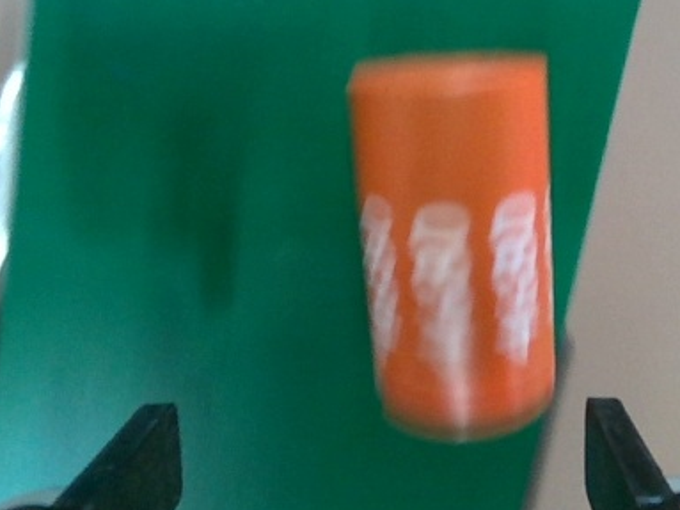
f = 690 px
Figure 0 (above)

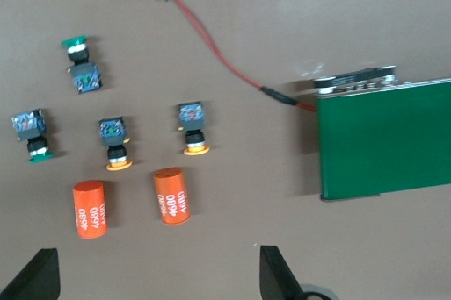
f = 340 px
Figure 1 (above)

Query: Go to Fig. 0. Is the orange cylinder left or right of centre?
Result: Right.
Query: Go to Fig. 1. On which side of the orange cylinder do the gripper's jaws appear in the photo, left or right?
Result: Right.
